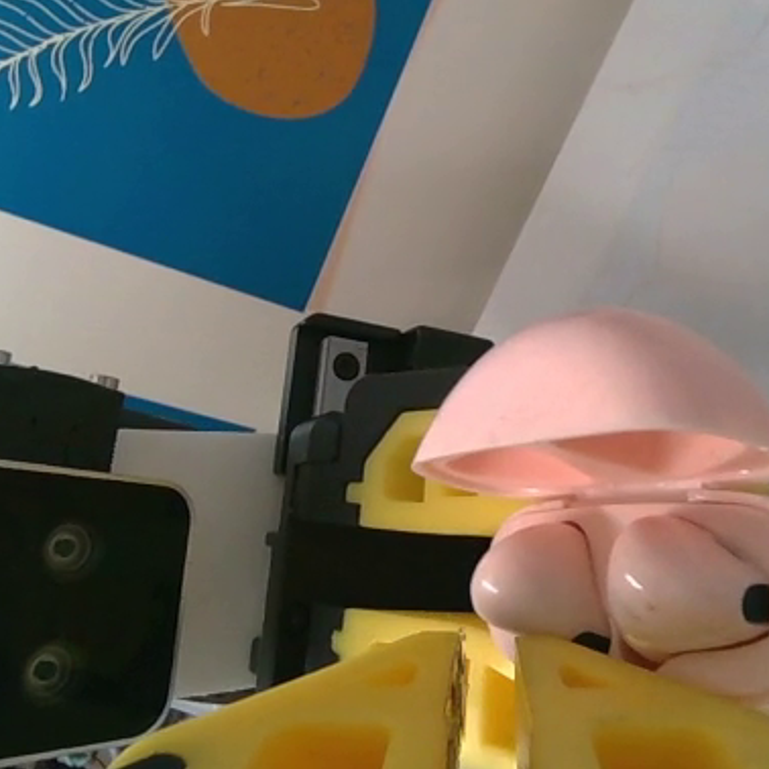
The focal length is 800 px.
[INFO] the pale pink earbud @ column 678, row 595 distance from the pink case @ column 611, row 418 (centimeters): 2
